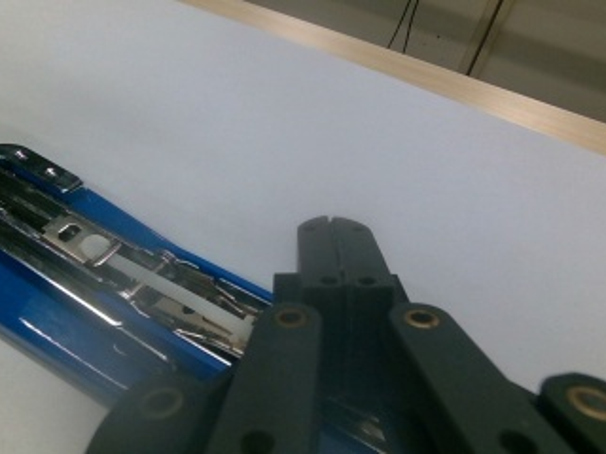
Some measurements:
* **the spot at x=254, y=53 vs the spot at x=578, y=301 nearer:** the spot at x=578, y=301
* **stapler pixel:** x=35, y=284
